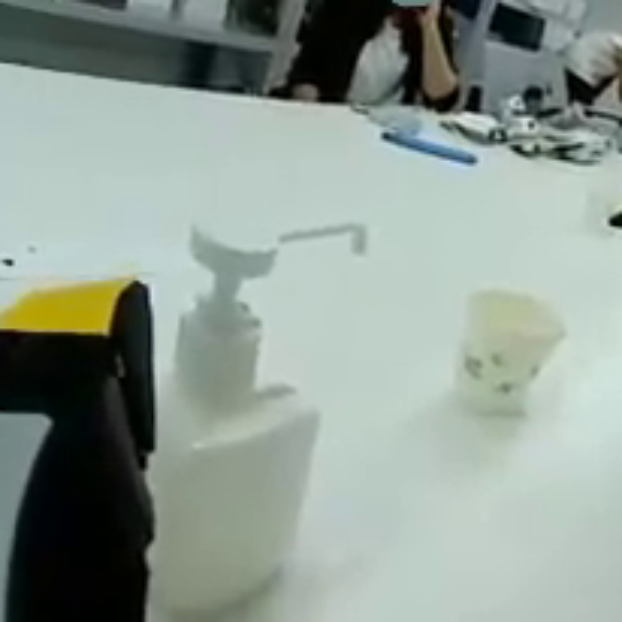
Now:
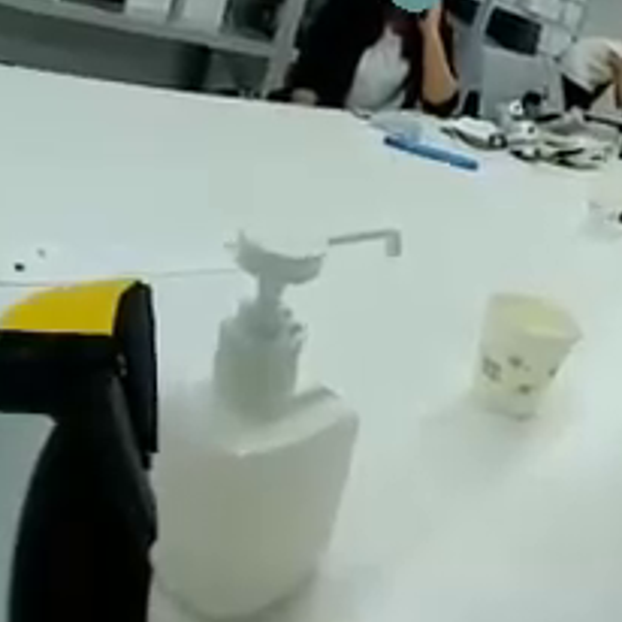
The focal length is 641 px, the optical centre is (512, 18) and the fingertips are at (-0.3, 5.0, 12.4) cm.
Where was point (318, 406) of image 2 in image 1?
[279, 401]
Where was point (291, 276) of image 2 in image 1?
[245, 271]
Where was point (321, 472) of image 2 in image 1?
[283, 467]
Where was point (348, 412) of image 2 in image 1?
[309, 407]
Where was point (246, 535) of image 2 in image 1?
[206, 529]
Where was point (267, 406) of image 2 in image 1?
[227, 401]
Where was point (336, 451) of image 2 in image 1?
[297, 446]
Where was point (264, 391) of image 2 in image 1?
[225, 385]
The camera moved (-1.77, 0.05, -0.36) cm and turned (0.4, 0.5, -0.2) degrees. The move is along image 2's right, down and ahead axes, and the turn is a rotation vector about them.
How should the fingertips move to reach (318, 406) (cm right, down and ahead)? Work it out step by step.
Match in image 1: (279, 401)
Lens distortion: too large to triangulate
Depth ≈ 20.5 cm
Right of the camera ≈ -7.4 cm
Down from the camera ≈ 14.9 cm
Offset = (right, down, depth) - fingertips = (-7.4, 14.9, 20.5) - (-0.3, 5.0, 12.4) = (-7.1, 9.9, 8.1) cm
Between the fingers? no
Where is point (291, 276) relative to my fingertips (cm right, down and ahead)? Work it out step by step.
Match in image 1: (245, 271)
Lens distortion: too large to triangulate
Depth ≈ 18.9 cm
Right of the camera ≈ -7.2 cm
Down from the camera ≈ 8.5 cm
Offset = (right, down, depth) - fingertips = (-7.2, 8.5, 18.9) - (-0.3, 5.0, 12.4) = (-6.9, 3.5, 6.5) cm
Between the fingers? no
